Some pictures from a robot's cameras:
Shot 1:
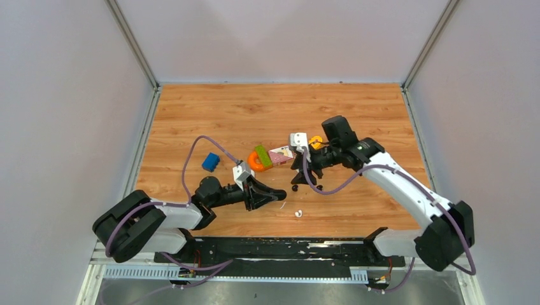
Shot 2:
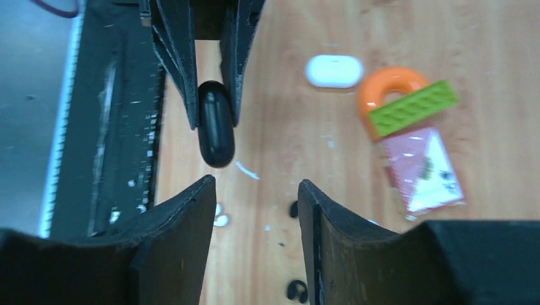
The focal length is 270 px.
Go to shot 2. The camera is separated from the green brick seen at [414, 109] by 30.6 cm.
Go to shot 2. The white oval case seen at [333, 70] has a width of 3.9 cm.
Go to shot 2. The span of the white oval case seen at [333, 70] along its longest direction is 6.9 cm.
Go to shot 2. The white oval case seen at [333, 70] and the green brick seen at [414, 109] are 10.1 cm apart.
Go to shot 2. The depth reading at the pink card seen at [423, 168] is 30.2 cm.
